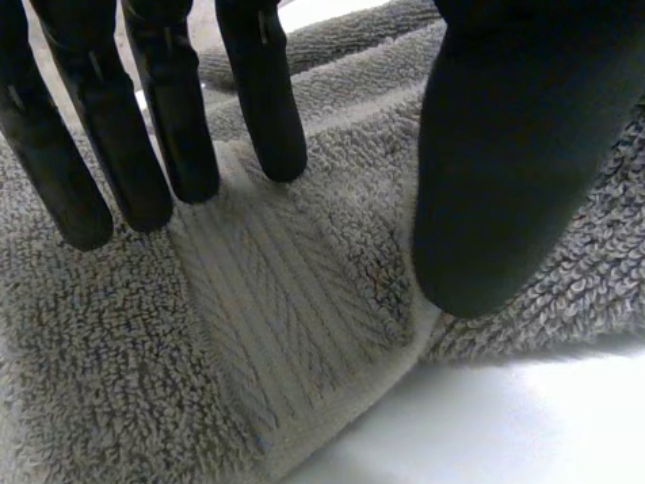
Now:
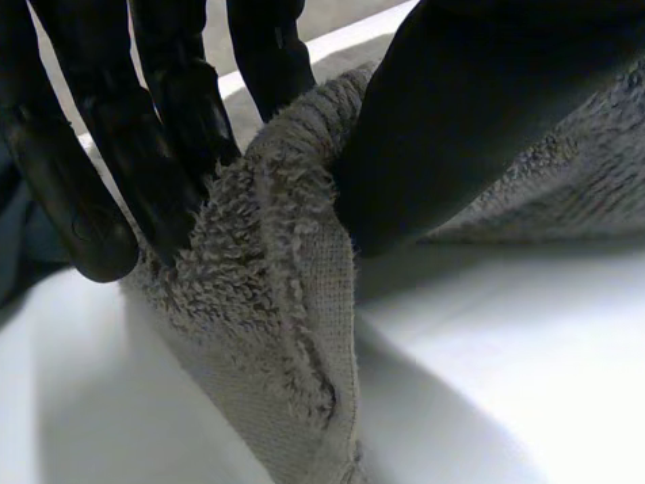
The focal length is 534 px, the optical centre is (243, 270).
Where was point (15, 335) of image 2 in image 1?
out of view
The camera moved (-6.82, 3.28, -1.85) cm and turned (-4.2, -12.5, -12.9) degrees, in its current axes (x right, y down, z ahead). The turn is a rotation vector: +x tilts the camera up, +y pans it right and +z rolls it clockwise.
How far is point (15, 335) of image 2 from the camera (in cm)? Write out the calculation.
Match in image 1: out of view, so can't triangulate
Depth ~ 21.8 cm
